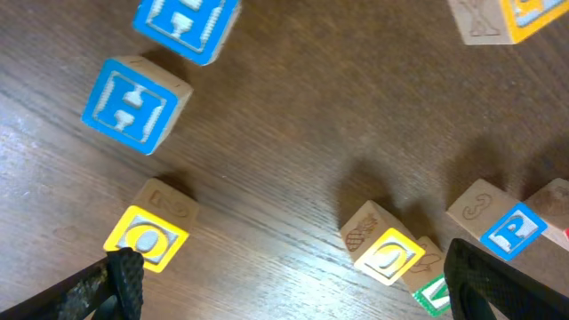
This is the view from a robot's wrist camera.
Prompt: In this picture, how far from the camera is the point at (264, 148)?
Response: About 160mm.

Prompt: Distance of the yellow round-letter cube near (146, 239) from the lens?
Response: About 139mm.

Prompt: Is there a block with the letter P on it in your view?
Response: Yes, there is.

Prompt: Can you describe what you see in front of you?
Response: Several small wooden letter blocks are scattered on a dark brown, speckled surface. Their coloured faces are blue, yellow and green, with letters such as H, O and P. The dark tips of the gripper show at the lower left and lower right edges.

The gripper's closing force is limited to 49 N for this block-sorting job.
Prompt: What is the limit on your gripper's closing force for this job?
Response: The closing force is limited to 49 N.

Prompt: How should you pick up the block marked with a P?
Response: Lower the open fingers around two opposite sides, taking care not to bump the neighbouring blocks, then close gently and lift straight up.

